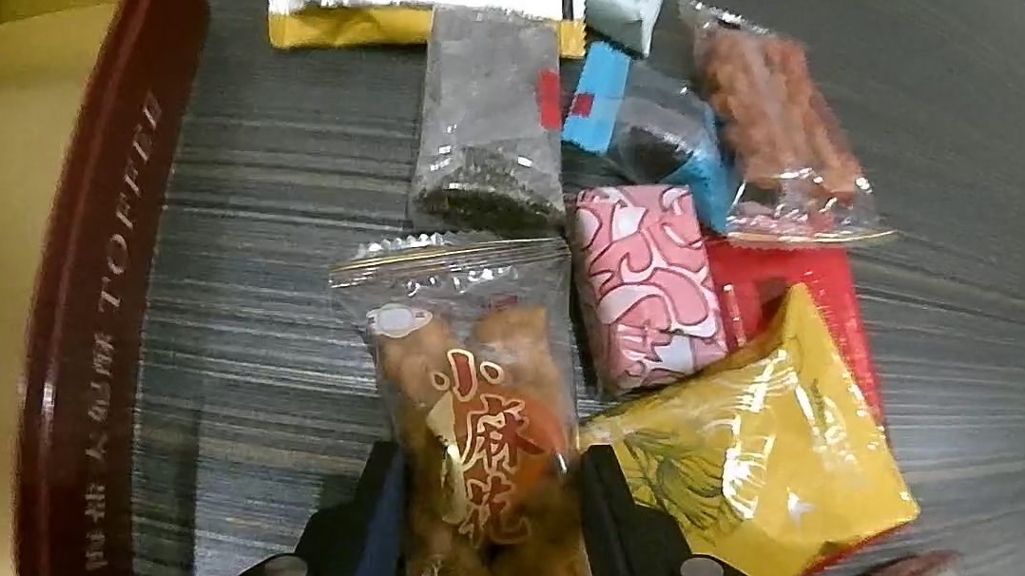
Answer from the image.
If the camera were level and pointing due south, would the yellow pouch at (755, 453) be toward the east or west?
=> west
In a pixel editor, which arrow, left or right, would you hold to drag a marker placed on the pink packet at (646, 301) over to the grey packet at (489, 130)?
=> left
Panning which way, right or left, would bring the yellow pouch at (755, 453) through the centre of the view before it exits?
=> right
If one person said the pink packet at (646, 301) is left of the grey packet at (489, 130) and another said the grey packet at (489, 130) is left of the pink packet at (646, 301), which claim would be right, the second claim or the first claim?
=> the second claim
